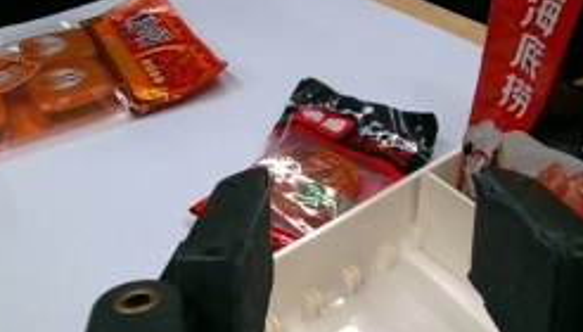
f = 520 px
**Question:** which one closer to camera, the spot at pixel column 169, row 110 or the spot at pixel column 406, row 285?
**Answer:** The spot at pixel column 406, row 285, by the look of it.

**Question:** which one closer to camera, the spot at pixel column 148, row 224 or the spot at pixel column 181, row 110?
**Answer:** The spot at pixel column 148, row 224, by the look of it.

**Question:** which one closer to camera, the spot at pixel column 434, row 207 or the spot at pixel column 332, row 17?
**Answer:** The spot at pixel column 434, row 207, by the look of it.

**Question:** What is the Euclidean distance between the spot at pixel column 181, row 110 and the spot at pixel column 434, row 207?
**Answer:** 23.4 centimeters

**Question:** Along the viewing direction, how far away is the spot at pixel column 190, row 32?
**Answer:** Roughly 50.6 centimeters.

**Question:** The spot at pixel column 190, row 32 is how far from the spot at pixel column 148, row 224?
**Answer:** ~24.3 centimeters

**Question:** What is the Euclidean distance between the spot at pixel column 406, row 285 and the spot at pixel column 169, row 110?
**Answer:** approx 24.3 centimeters

